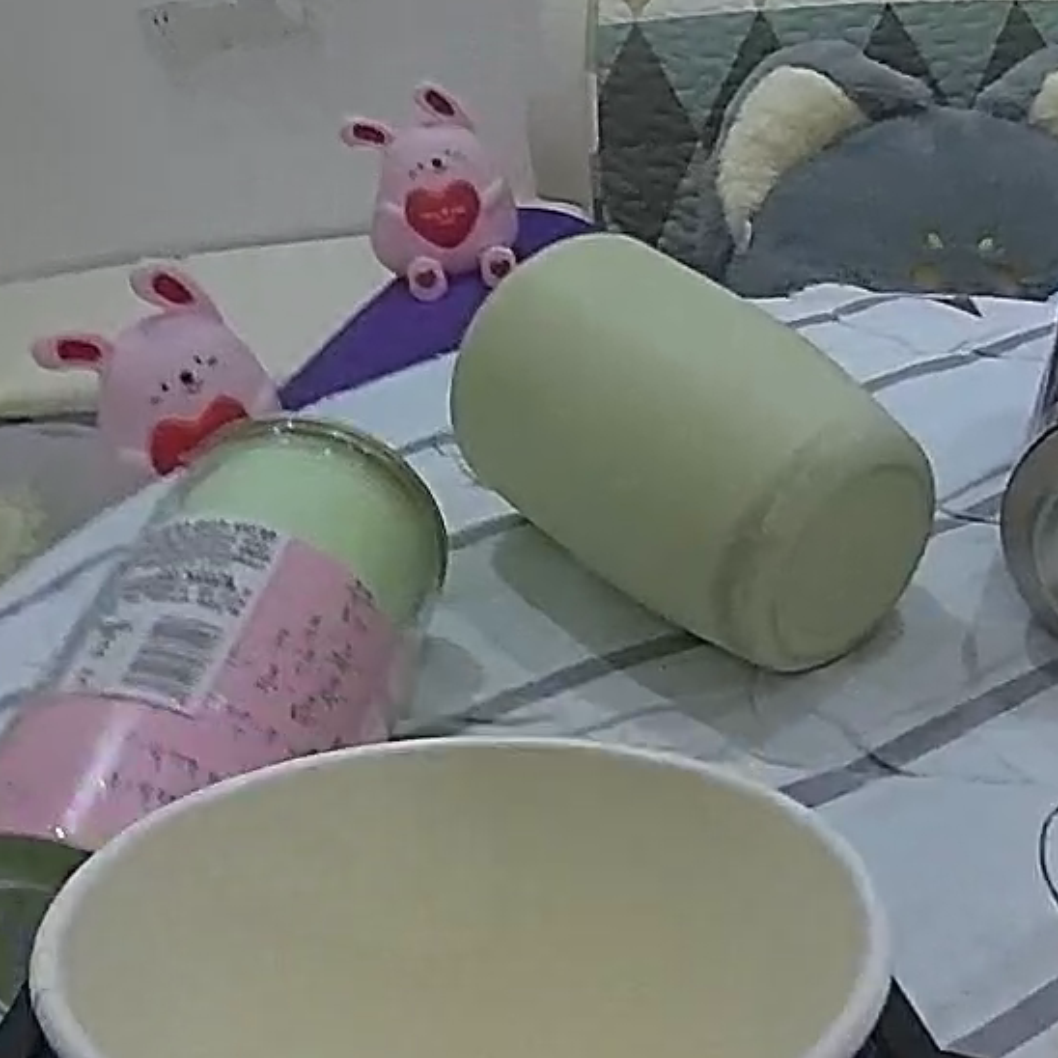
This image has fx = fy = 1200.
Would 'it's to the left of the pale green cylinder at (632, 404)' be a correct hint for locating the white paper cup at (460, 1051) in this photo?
yes
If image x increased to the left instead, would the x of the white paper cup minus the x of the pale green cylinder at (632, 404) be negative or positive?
positive
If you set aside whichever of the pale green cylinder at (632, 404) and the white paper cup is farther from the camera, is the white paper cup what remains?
yes
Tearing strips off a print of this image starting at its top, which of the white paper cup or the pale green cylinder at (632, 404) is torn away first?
the pale green cylinder
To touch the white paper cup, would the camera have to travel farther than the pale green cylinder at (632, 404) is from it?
no
